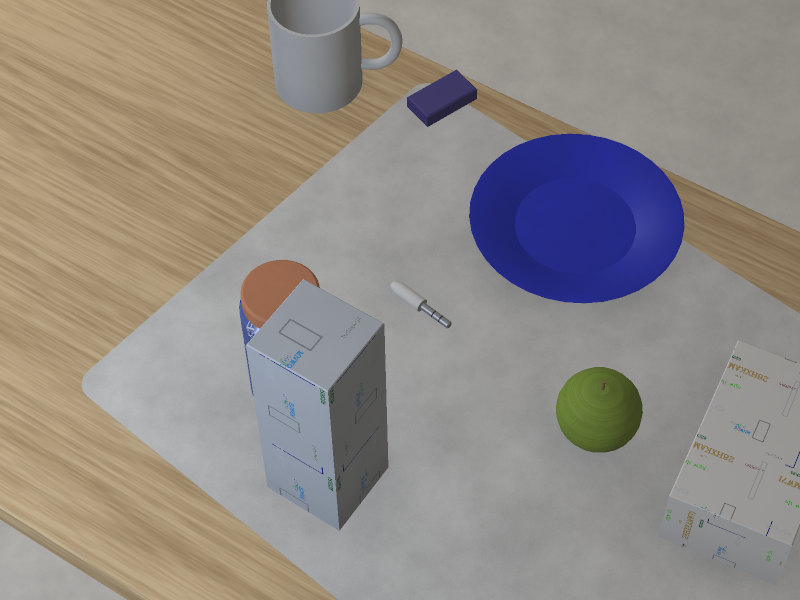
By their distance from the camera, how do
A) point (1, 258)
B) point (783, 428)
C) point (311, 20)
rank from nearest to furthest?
point (783, 428) < point (1, 258) < point (311, 20)

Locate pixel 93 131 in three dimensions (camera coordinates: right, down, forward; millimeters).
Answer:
(-274, -150, 1488)

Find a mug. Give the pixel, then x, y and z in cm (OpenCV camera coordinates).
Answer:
[325,57], at (-6.4, -21.0, 144.0)

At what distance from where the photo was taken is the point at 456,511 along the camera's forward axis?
1.26 meters

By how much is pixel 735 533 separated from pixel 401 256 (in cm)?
37.7

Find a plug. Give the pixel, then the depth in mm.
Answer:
[417,302], 1363 mm

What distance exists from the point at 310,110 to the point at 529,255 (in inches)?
9.86

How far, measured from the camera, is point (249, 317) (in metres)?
1.22

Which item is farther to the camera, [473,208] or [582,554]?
[473,208]

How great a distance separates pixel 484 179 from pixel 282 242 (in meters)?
0.18

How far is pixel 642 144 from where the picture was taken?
2.44 metres

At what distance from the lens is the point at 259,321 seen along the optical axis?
120.8 centimetres

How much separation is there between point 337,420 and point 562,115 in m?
1.41

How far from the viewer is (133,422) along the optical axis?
131.3 centimetres

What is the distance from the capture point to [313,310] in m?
1.13

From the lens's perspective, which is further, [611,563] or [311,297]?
[611,563]

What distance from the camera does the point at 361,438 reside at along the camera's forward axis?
1.20 m

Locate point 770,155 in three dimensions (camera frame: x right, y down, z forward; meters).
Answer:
(0.539, -0.210, 2.423)

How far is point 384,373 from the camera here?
117.4 centimetres
